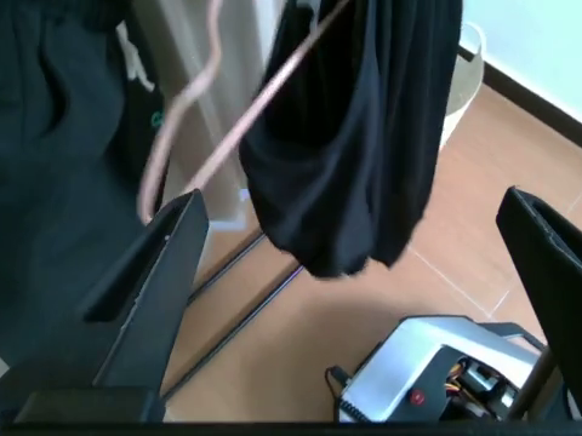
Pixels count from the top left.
Operator: Which is farther away in this picture, the spot at x=378, y=386 or the spot at x=530, y=176?
Robot: the spot at x=530, y=176
Operator: If I'm looking through this camera, how far away is the spot at x=352, y=346 in cm? A rough figure will do.
Robot: approximately 112 cm
Operator: Estimate how far from the lens the spot at x=244, y=391 is. Give it in cm. A rough figure will do.
Robot: approximately 107 cm
Operator: From this vantage point, how far off is the spot at x=210, y=194 in cm? A rough figure will do.
Robot: approximately 114 cm
Operator: How far away from the viewer does the spot at x=302, y=288 sit in cm? A rough figure will do.
Robot: approximately 120 cm
Operator: Guess how far the spot at x=246, y=411 is from the lens. Give it in cm. A rough figure will do.
Robot: approximately 105 cm
